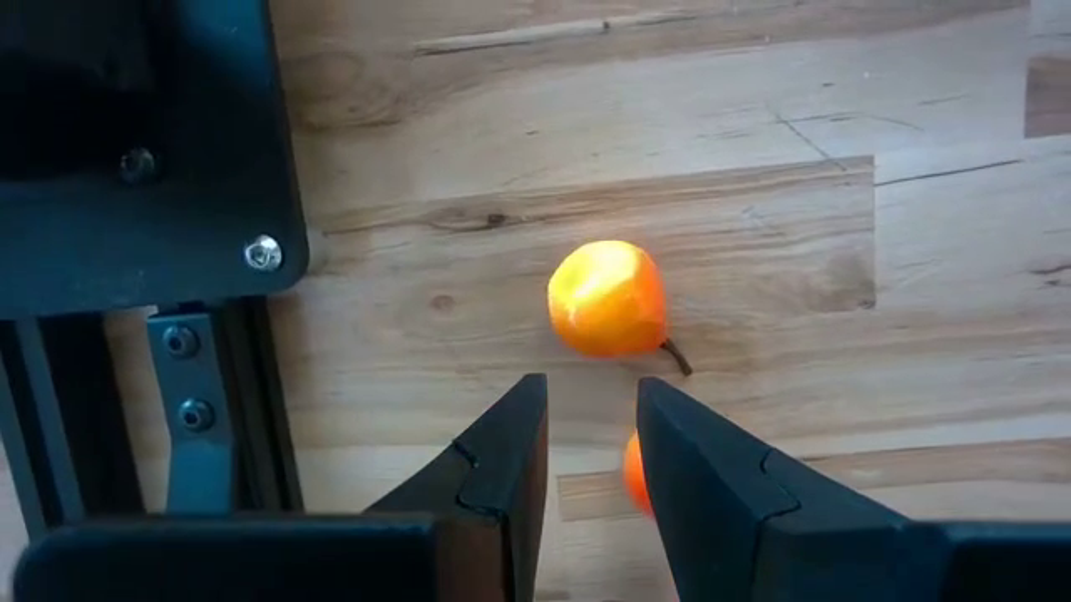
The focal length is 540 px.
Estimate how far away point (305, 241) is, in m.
0.14
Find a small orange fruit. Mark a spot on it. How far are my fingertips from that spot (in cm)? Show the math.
Where the fingertips would meet: pixel (590, 400), depth ≈ 11.0 cm
Small orange fruit: pixel (604, 290), depth ≈ 13.3 cm
Ahead = object depth - fingertip depth = 13.3 - 11.0 = 2.3 cm
Right of the fingertips ≈ 0.6 cm
Down from the fingertips ≈ -2.3 cm
Distance = sqrt(ahead^2 + right^2 + down^2) = sqrt(2.3^2 + 0.6^2 + (-2.3)^2) = 3.3 cm
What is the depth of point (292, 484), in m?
0.17
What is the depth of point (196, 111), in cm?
13.2
